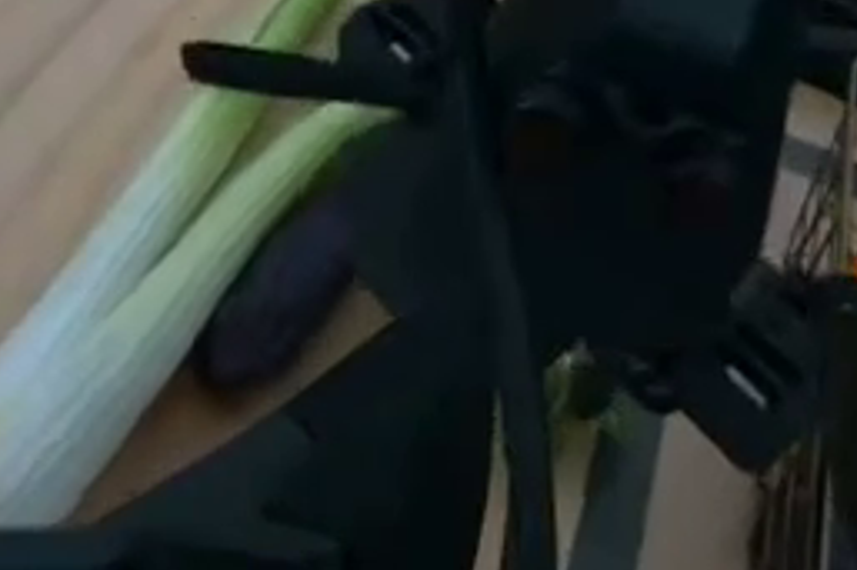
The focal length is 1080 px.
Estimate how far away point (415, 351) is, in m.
0.09
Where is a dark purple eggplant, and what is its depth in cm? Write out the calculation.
Location: (275, 308)
Edges: (245, 271), (322, 324)
Apparent size = sqrt((322 - 245)**2 + (324 - 271)**2) = 93 px
True size ~ 3.5 cm
Distance from the camera = focal length * true size / apparent size = 1080 * 3.5 / 93 = 40.6 cm
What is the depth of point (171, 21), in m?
0.49
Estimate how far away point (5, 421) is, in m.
0.32
